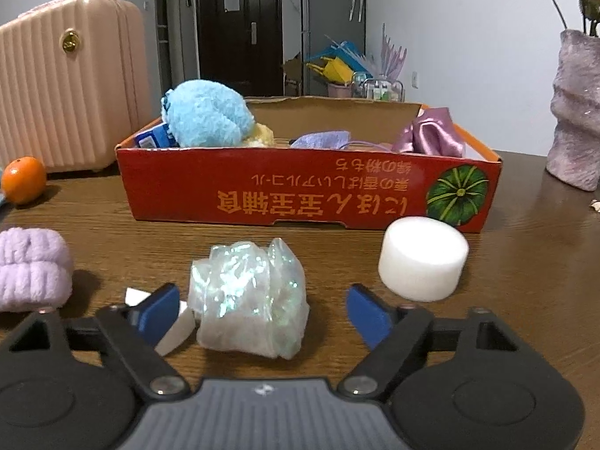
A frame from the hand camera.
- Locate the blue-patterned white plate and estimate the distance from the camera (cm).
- no blue-patterned white plate in view
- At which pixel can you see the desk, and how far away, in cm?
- (530, 290), 18 centimeters
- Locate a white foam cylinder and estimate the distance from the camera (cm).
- (424, 263), 18 centimeters
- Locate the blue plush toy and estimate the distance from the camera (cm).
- (207, 113), 28 centimeters
